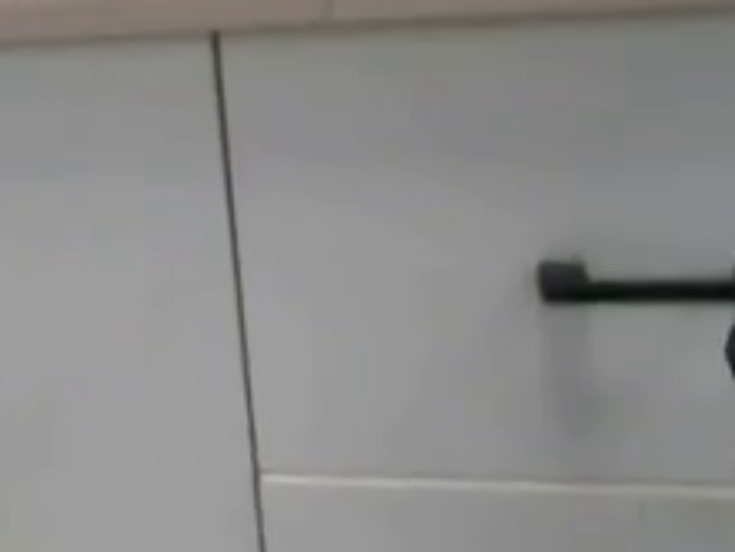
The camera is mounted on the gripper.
[INFO] the spot at 185,470 depth value: 21.8 in
[INFO] the spot at 228,496 depth value: 21.9 in
[INFO] the spot at 656,215 depth value: 19.4 in
[INFO] the spot at 639,235 depth value: 19.5 in
[INFO] the spot at 589,286 depth value: 19.3 in
[INFO] the spot at 649,302 depth value: 19.3 in
[INFO] Distance (the spot at 596,215, the spot at 656,215): 1.0 in
[INFO] camera-to-spot at 596,215 distance: 19.4 in
